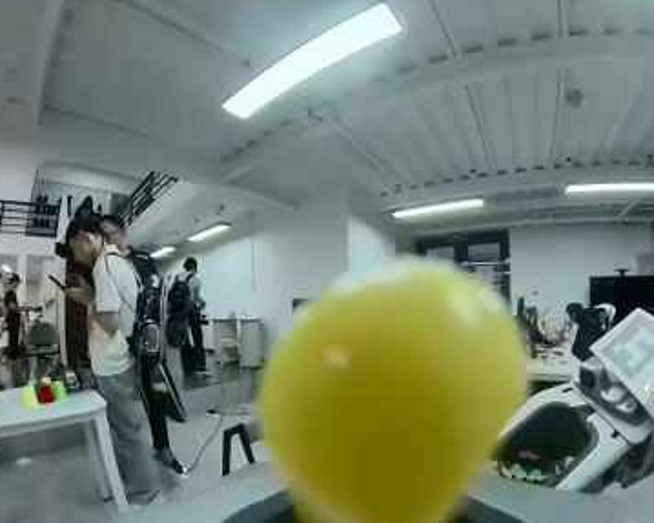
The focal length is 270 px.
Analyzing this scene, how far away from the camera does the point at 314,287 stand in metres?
3.746

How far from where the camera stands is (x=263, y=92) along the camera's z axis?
1637 mm

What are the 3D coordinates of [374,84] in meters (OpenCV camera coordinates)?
(0.338, -1.405, 2.050)

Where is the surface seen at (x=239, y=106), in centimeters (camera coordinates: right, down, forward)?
(-57.7, -103.1, 175.1)

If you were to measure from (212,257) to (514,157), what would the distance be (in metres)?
5.128

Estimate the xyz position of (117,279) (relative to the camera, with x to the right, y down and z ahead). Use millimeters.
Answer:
(-1012, 46, 1186)

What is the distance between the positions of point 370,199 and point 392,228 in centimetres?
78.3

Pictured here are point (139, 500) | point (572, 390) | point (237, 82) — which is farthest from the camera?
point (237, 82)

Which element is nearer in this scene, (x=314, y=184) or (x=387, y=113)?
(x=387, y=113)

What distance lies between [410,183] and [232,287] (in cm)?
336.9

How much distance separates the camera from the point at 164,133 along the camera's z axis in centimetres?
254.1

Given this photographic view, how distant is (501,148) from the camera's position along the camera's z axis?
8.867ft

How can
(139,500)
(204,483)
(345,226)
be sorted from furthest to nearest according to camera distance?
(345,226), (204,483), (139,500)

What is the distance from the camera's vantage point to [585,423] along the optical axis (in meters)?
0.151

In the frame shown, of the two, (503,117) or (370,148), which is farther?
(370,148)

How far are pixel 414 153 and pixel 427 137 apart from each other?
1.064 ft

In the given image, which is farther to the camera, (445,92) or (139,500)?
(445,92)

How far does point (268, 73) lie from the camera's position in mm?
1492

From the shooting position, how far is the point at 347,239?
356.9 cm

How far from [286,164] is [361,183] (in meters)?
1.063

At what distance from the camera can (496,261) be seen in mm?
4463

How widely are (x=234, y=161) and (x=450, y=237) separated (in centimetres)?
397.8

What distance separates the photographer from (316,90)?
2.158 m
